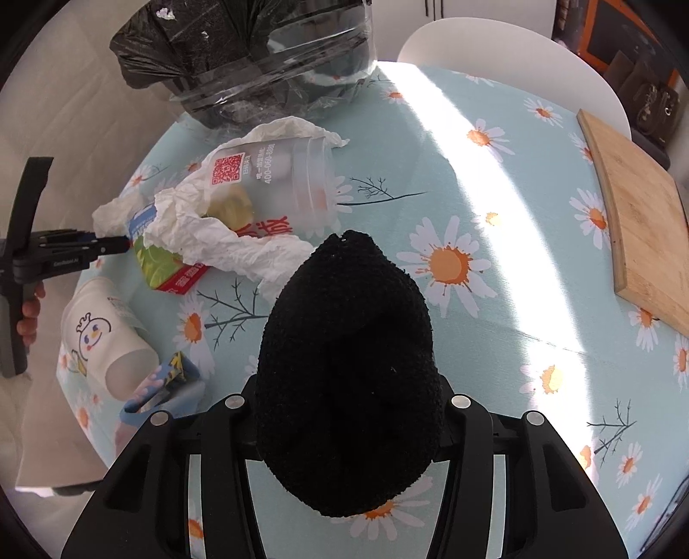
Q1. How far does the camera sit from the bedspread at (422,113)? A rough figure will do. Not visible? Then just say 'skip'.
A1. skip

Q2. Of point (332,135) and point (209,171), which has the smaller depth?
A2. Going with point (209,171).

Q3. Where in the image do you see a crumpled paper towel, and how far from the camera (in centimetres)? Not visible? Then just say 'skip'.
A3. (207,232), 13 centimetres

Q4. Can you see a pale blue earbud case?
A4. no

